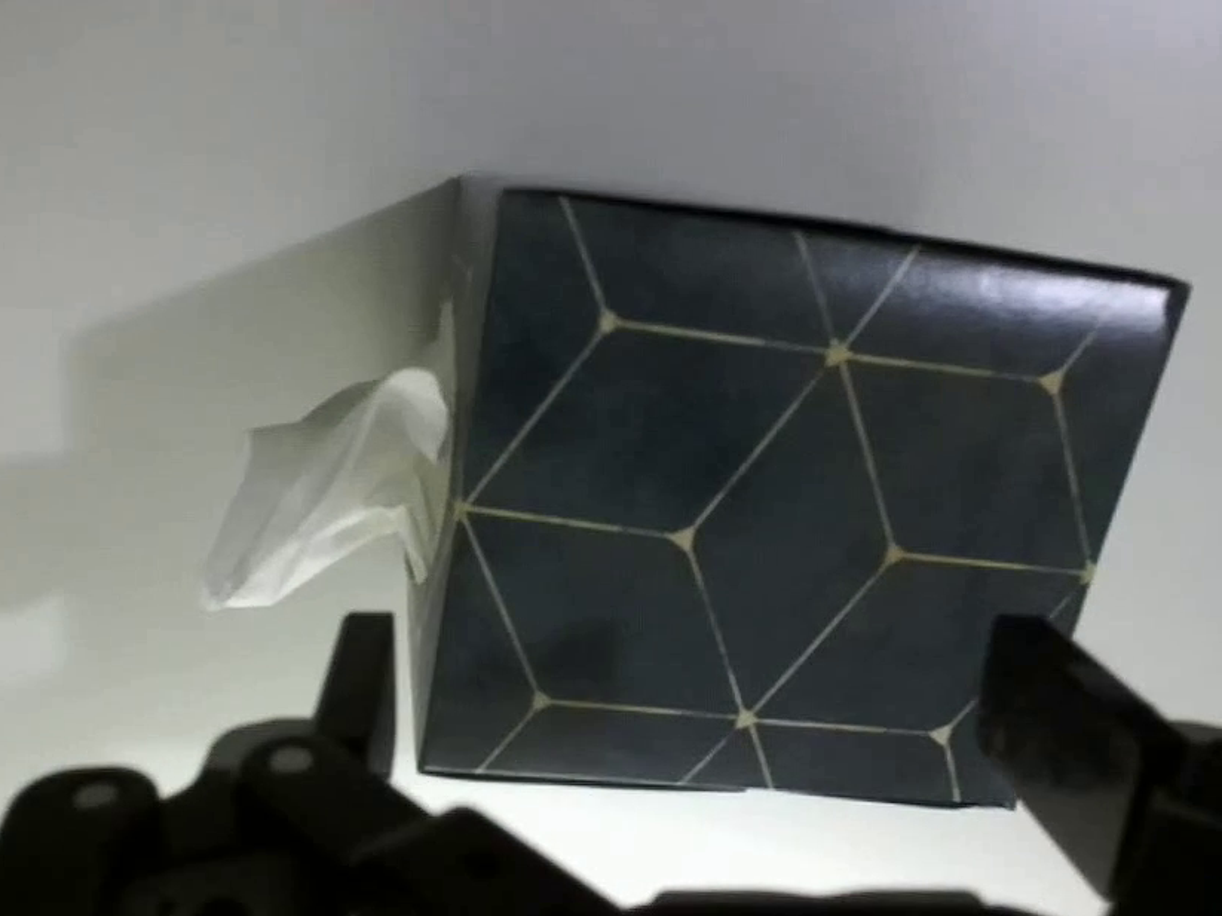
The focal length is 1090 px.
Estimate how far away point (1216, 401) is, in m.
0.328
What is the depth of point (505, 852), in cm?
9.3
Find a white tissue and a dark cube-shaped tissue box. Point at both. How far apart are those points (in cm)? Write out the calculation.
White tissue: at (345, 472), depth ~ 19.9 cm
Dark cube-shaped tissue box: at (806, 413), depth ~ 19.7 cm
Gap in the image plane ~ 8.4 cm
Depth gap = 19.9 - 19.7 = 0.2 cm
Distance = sqrt(gap in the image plane**2 + depth gap**2) = sqrt(8.4**2 + 0.2**2) = 8.4 cm
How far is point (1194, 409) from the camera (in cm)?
32.8
